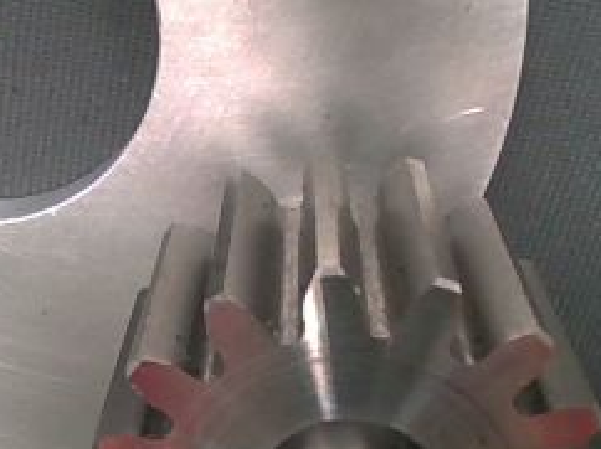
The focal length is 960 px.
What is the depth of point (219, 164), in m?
0.122
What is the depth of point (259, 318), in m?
0.076
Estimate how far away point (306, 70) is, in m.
0.116
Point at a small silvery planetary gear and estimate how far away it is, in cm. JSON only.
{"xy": [353, 415], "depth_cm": 7.7}
